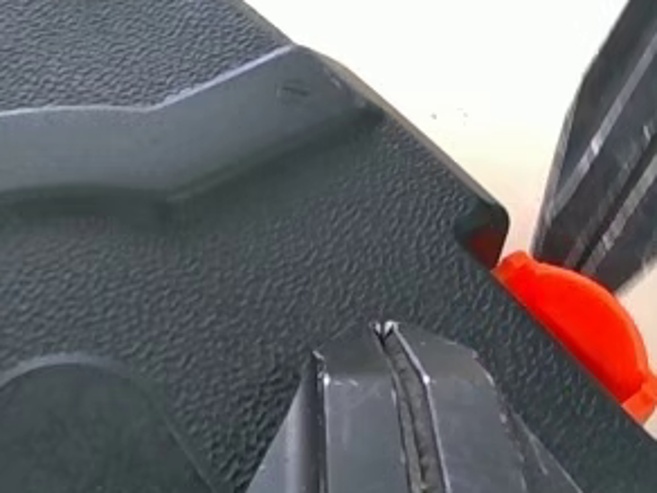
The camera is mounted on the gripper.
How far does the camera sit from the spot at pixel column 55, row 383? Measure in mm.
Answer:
The spot at pixel column 55, row 383 sits about 100 mm away.
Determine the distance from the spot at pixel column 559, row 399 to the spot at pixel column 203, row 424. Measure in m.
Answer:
I'd say 0.044 m.
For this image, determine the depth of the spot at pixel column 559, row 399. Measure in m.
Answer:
Looks like 0.110 m.
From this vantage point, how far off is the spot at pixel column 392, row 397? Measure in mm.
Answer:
Maybe 75 mm.
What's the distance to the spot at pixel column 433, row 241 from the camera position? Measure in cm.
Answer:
That's 12.3 cm.
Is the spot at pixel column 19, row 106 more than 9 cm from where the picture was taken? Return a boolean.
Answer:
true
